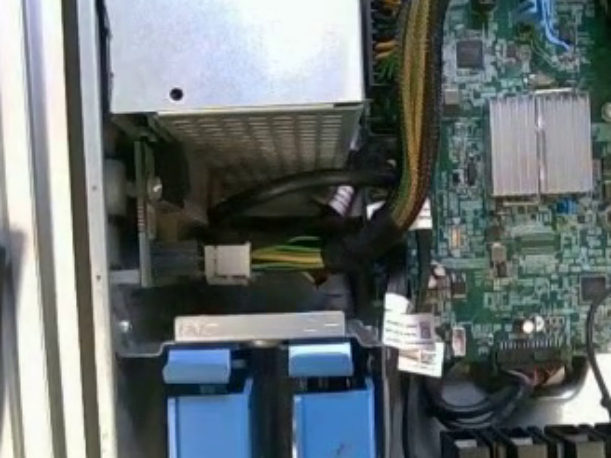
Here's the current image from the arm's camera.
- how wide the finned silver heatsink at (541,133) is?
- 4.3 centimetres or so.
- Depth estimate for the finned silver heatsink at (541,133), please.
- Maybe 31.8 centimetres.
